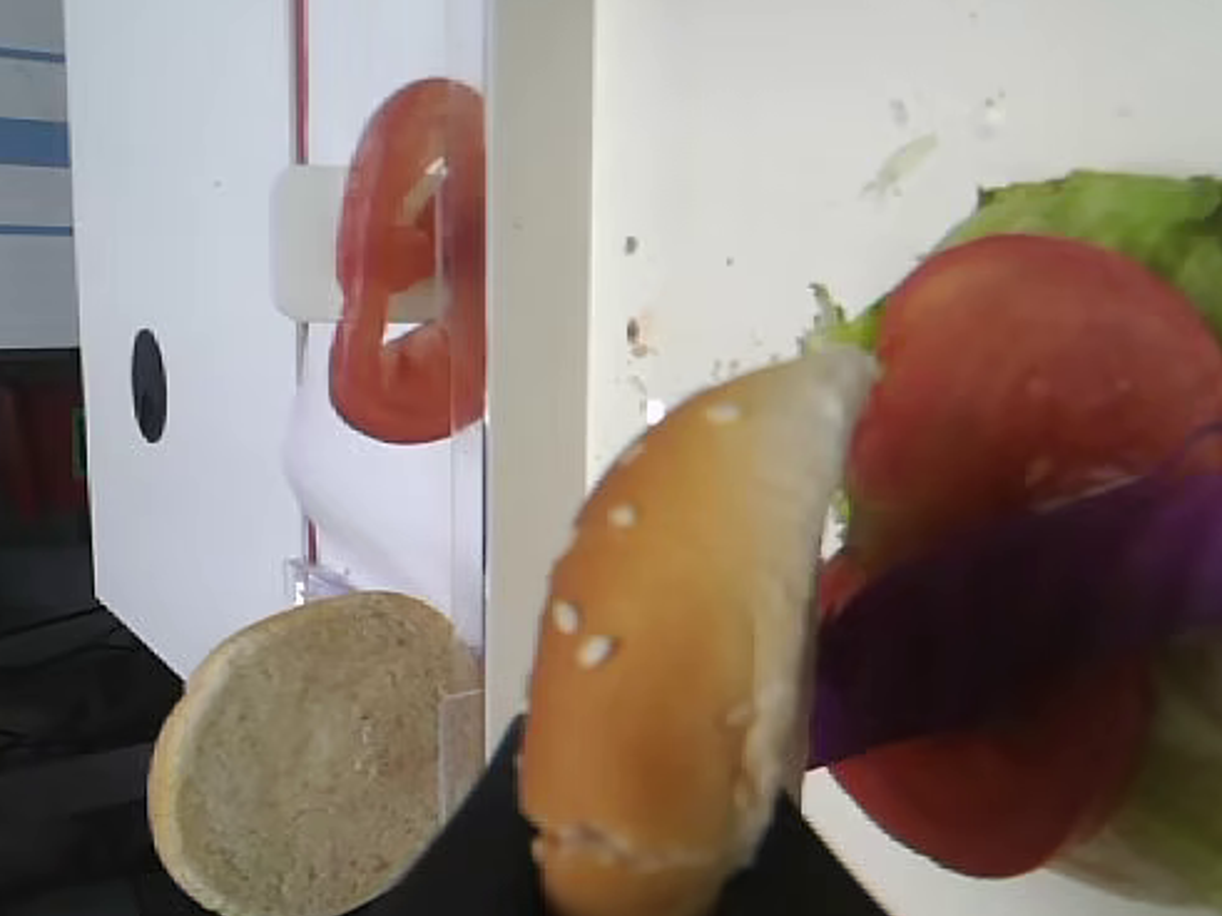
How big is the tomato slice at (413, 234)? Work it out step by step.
True span ≈ 9.0 cm
Edge pixels: (404, 442), (420, 81)
Span in pixels = √((420 − 404)² + (442 − 81)²) = 361 px
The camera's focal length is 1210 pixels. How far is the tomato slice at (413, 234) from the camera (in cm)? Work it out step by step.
Distance from the camera = focal length × true span / span in pixels = 1210 × 9.0 / 361 = 30.2 cm
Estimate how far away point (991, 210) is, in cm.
18.1
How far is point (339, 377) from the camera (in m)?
0.305
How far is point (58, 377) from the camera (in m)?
1.457
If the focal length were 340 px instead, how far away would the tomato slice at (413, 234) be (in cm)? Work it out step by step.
Distance from the camera = focal length × true span / span in pixels = 340 × 9.0 / 361 = 8.5 cm
